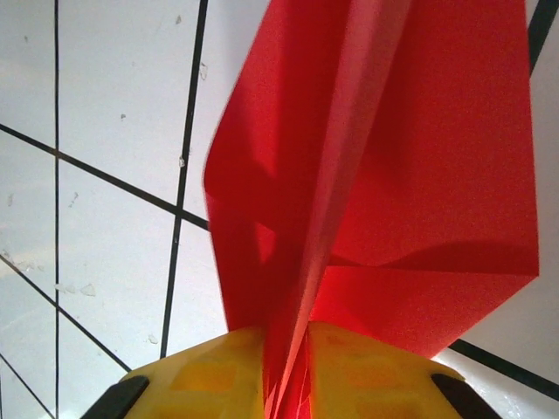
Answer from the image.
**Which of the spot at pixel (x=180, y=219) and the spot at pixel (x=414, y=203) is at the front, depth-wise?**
spot at pixel (x=414, y=203)

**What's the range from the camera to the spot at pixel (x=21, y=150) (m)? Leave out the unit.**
0.213

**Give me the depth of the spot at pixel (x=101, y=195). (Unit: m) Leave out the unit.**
0.173

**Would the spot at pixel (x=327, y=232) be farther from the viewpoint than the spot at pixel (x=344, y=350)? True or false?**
true

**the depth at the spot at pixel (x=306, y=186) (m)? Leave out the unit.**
0.105

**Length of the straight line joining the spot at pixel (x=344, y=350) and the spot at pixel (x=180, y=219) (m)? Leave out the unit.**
0.093

